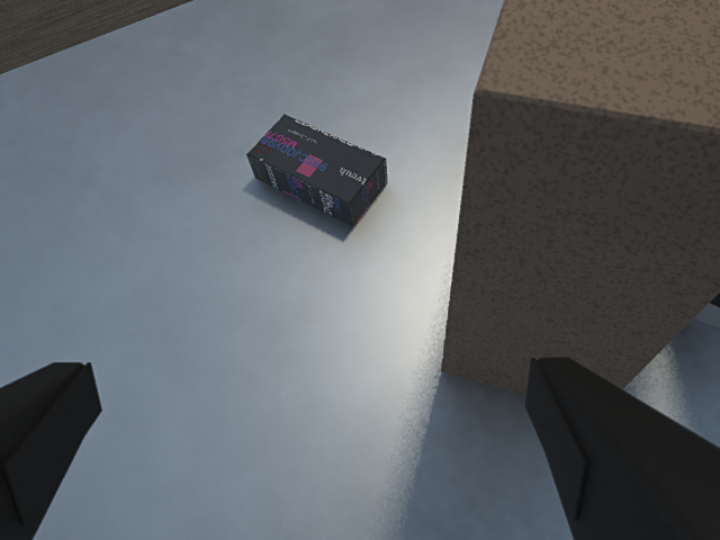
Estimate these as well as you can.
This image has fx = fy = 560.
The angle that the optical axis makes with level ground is 59°.
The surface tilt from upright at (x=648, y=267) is 0°.
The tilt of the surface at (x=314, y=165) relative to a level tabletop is 0°.
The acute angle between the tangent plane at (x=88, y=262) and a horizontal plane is 0°.
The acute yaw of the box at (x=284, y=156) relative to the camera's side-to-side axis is 33°.
